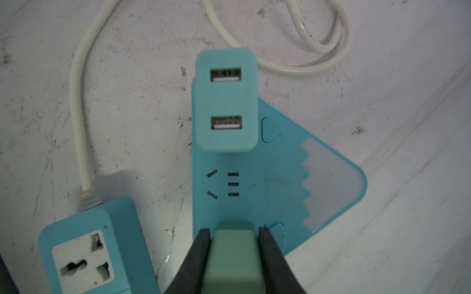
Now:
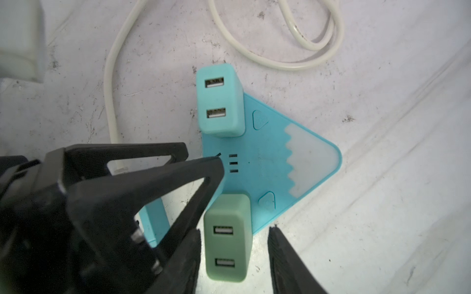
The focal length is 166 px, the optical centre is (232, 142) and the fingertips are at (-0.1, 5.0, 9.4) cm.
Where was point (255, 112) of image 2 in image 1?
[265, 120]
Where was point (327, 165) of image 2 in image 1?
[351, 192]
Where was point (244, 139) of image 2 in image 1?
[250, 154]
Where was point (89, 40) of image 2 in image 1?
[53, 32]
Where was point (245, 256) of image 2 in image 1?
out of view
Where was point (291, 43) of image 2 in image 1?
[295, 44]
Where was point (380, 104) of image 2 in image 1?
[391, 115]
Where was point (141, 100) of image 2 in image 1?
[117, 106]
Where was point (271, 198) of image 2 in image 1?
[281, 232]
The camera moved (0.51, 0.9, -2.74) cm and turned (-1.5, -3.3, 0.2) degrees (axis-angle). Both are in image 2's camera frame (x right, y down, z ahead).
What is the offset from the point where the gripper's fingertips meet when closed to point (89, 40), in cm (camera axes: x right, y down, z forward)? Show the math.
Match in image 1: (53, 32)
Lens distortion: small
Corrected for the turn = (53, 32) rotated by (1.5, 3.3, -0.2) degrees = (69, 33)
Shift in x = 69 − 89 = -20 px
Pixels from centre = 69 − 232 = -163 px
Depth = (focal length × move right − pixels from centre × move ahead) ÷ shift = (166 × 0.51 − (-163) × (-2.74)) ÷ (-20) = (84.66 − 446.62) ÷ (-20) = -361.96 ÷ (-20) = 18.1 cm
Right of the camera ≈ -15.6 cm
Down from the camera ≈ -10.5 cm
Offset = (right, down, depth) − fingertips = (-15.6, -10.5, 18.1) − (-0.1, 5.0, 9.4) = (-15.5, -15.5, 8.7) cm
Between the fingers? no
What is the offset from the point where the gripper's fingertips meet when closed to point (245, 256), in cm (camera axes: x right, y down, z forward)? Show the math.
Match in image 1: out of view, so can't triangulate
Estimated depth ≈ 10.4 cm
Right of the camera ≈ 0.8 cm
Down from the camera ≈ 6.7 cm
Offset = (right, down, depth) − fingertips = (0.8, 6.7, 10.4) − (-0.1, 5.0, 9.4) = (0.9, 1.7, 1.0) cm
Between the fingers? no
